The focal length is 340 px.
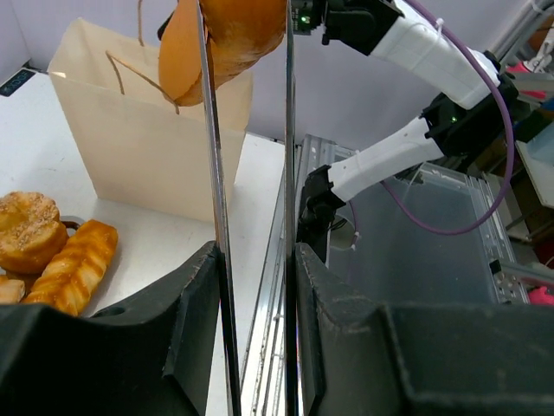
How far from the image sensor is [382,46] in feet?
1.339

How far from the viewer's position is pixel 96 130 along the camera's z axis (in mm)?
514

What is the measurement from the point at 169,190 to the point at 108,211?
14.4 centimetres

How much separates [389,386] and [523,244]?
246.8cm

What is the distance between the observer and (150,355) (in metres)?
0.062

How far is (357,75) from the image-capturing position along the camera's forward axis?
786 mm

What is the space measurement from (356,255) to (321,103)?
0.389 m

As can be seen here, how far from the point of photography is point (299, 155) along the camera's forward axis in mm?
907

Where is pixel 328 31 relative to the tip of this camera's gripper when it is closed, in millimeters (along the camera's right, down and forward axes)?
(73, -225, 243)

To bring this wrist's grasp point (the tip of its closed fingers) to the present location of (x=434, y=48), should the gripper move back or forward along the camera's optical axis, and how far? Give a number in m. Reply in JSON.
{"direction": "forward", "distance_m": 0.265}

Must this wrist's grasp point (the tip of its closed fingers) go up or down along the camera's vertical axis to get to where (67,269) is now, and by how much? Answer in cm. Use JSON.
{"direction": "down", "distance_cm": 7.6}

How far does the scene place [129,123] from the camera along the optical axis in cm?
49.6

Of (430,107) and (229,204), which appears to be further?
(229,204)

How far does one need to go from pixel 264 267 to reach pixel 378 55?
428mm

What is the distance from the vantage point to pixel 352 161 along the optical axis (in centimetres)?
61.8

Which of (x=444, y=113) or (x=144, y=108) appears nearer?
(x=144, y=108)

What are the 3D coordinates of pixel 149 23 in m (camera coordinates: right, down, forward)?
(-0.272, -0.420, 0.756)

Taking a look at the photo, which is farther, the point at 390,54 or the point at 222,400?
the point at 222,400

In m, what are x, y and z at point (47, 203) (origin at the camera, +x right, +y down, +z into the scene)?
(-0.364, -0.013, 0.548)

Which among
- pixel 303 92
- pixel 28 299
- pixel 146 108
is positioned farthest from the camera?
pixel 303 92

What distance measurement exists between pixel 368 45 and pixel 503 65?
45.5 cm

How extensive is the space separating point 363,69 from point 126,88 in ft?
1.688

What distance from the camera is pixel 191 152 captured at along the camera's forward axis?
534mm

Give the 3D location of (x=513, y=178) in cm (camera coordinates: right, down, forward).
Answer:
(156.8, -20.7, 216.7)

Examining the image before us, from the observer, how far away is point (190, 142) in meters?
0.515

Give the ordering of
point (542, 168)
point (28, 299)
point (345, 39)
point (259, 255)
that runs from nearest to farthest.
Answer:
point (345, 39) → point (28, 299) → point (259, 255) → point (542, 168)

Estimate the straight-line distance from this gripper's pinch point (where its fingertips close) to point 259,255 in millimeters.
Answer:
549
